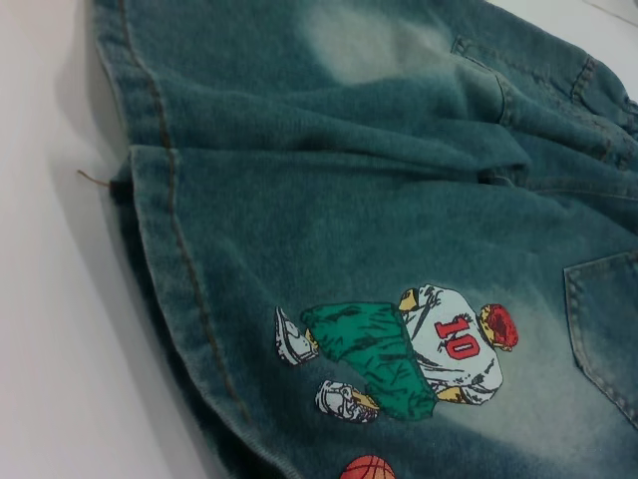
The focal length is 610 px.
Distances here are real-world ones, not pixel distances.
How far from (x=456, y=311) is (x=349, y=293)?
64mm

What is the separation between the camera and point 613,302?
0.38m

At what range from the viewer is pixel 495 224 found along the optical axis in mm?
336

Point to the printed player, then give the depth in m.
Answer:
[419, 350], 0.265 m

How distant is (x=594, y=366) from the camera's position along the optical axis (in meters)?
0.33

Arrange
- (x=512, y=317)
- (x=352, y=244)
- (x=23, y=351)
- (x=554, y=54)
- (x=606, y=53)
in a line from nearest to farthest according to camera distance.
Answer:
(x=23, y=351)
(x=352, y=244)
(x=512, y=317)
(x=554, y=54)
(x=606, y=53)

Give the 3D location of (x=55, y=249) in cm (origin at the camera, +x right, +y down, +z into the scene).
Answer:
(-8.3, 0.2, 19.9)

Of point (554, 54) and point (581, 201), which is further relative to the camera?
point (554, 54)

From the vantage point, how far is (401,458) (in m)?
0.22

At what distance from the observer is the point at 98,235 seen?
0.21 m

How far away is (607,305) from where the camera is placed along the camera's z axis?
1.216 ft

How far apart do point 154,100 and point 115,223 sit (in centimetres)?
5.2

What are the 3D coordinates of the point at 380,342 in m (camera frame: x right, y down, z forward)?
(0.028, 0.042, 0.255)

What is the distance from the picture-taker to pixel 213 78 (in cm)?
28.3

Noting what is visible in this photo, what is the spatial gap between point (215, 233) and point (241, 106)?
5.7 cm

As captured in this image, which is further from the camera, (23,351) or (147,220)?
(147,220)

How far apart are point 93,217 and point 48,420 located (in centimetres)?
7.1

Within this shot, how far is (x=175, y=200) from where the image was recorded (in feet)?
0.73
